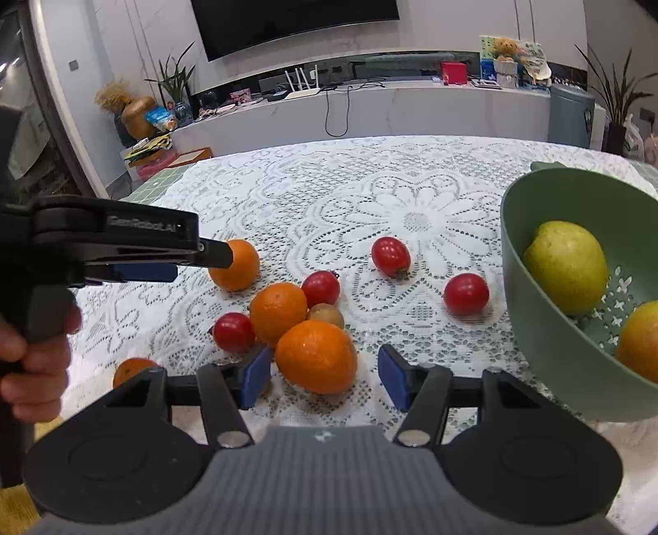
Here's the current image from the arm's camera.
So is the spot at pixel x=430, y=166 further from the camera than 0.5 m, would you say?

No.

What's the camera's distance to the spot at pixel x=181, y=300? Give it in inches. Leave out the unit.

10.9

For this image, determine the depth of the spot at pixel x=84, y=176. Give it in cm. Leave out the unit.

196.2

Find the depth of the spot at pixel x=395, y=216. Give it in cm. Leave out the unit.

30.3

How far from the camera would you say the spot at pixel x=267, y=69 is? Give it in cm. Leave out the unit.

162.7

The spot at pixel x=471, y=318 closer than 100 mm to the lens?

No.

